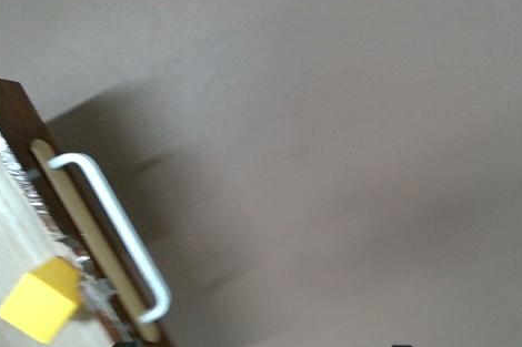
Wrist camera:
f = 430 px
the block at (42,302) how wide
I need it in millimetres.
53
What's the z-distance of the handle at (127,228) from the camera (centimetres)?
37.8
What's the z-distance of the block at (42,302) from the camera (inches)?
14.4
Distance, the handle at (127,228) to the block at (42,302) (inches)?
3.7
